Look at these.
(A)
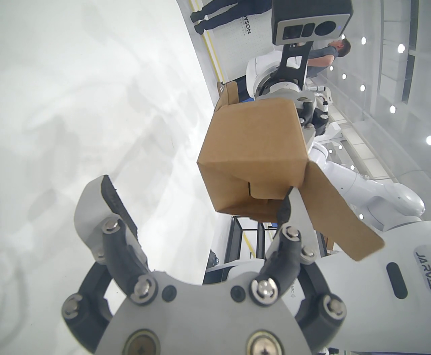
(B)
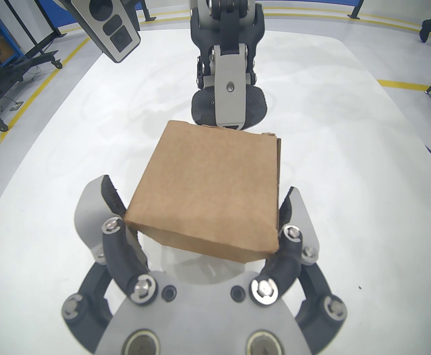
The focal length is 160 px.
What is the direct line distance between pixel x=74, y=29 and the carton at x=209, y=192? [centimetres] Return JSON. {"estimate_cm": 387.1}
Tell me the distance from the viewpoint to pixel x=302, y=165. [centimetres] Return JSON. {"estimate_cm": 19.4}
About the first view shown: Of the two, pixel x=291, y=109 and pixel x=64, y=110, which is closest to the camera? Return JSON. {"estimate": "pixel x=291, y=109"}
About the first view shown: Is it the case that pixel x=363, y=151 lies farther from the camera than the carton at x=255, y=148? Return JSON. {"estimate": true}
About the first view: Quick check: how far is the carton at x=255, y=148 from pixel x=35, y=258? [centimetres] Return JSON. {"estimate_cm": 21.1}
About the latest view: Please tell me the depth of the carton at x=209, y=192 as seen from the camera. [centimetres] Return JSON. {"estimate_cm": 8.9}
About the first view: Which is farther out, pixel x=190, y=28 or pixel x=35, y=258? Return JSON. {"estimate": "pixel x=190, y=28"}
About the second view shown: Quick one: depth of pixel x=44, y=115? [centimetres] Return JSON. {"estimate_cm": 128.5}
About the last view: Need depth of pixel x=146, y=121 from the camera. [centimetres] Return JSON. {"estimate_cm": 23.9}
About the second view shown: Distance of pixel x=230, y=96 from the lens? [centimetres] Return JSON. {"estimate_cm": 10.6}
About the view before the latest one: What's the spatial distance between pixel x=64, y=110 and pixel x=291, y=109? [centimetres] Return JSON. {"estimate_cm": 23.3}
